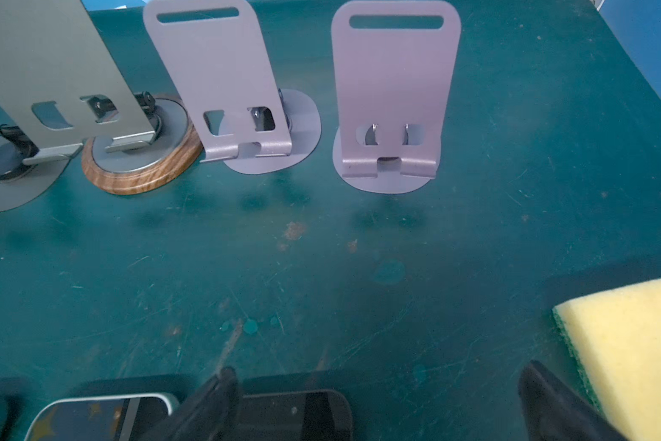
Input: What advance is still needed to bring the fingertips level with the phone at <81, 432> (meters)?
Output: 0.019 m.
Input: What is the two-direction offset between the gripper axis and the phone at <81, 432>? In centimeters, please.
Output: Left: 13.9 cm, down: 6.2 cm.
